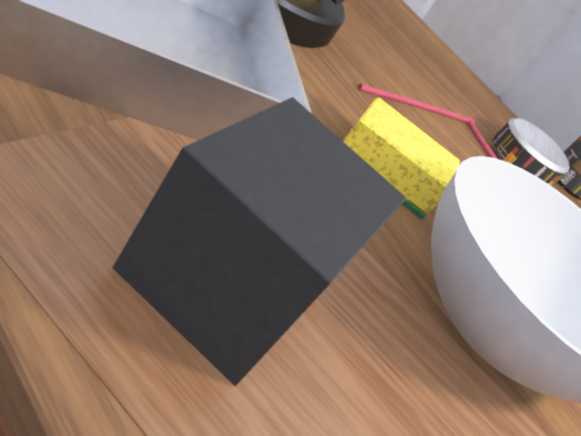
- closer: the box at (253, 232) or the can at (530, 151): The box.
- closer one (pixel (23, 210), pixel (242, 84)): Pixel (23, 210).
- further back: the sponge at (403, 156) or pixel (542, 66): Pixel (542, 66).
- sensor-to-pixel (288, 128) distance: 32.5 cm.
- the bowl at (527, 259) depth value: 51.2 cm.
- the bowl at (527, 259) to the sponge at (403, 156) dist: 13.0 cm.
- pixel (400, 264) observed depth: 45.8 cm.
